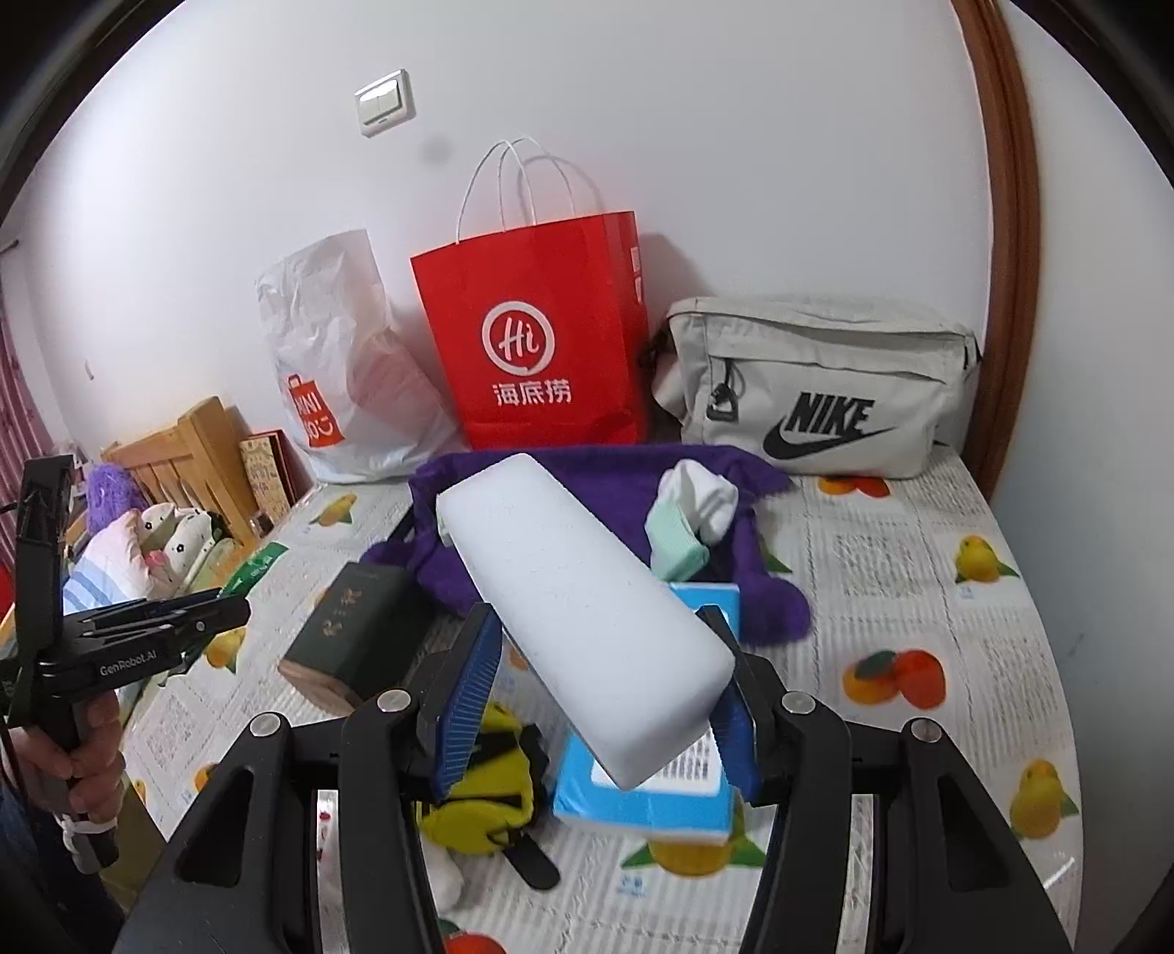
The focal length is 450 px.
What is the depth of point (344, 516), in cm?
52.0
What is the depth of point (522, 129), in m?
0.410
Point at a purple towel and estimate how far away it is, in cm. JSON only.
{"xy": [613, 481], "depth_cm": 48.2}
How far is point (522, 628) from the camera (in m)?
0.095
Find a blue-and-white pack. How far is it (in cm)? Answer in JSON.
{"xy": [687, 803], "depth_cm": 17.8}
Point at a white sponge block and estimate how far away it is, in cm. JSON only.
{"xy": [637, 674], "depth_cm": 8.5}
